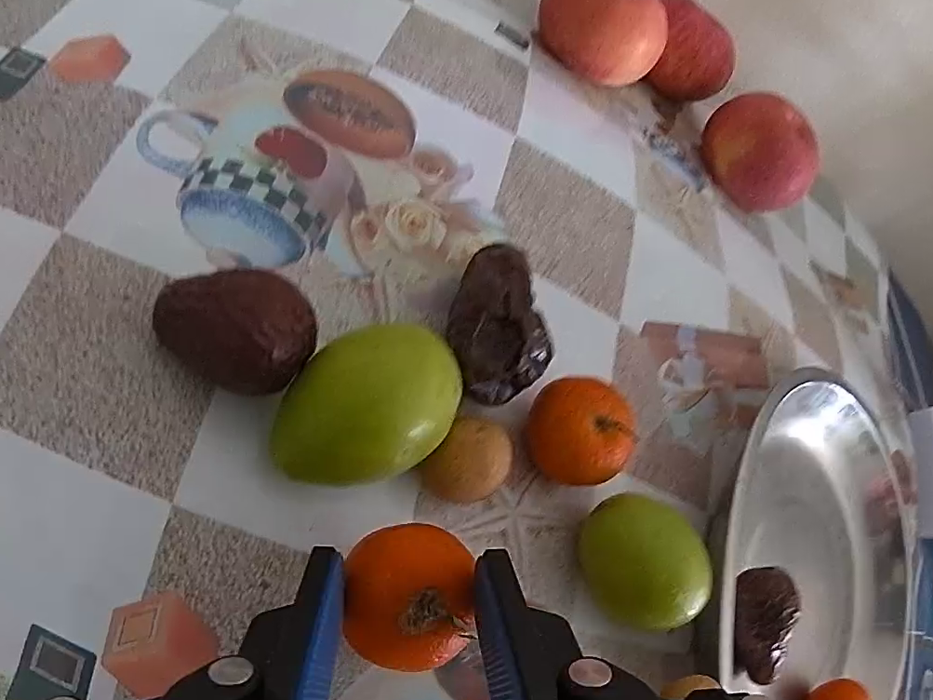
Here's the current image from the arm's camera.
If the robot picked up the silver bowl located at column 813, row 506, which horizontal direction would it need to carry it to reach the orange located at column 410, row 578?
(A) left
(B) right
A
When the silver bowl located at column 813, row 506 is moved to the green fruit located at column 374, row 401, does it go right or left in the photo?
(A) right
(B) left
B
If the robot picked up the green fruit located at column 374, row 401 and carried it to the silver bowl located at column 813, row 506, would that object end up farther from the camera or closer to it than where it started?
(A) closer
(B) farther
B
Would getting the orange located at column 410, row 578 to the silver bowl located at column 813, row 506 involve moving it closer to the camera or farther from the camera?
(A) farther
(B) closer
A
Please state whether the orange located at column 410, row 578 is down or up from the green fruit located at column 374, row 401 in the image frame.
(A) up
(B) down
B
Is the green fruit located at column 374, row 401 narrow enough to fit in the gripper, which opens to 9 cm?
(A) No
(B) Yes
B
